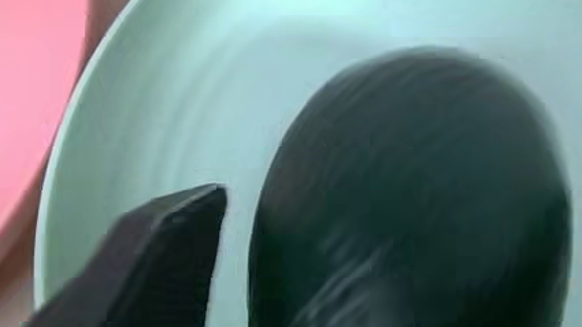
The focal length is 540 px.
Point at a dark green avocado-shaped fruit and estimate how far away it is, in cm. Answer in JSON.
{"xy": [411, 266], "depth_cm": 7.5}
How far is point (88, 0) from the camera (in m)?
0.16
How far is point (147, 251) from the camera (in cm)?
6.9
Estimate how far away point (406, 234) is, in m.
0.08
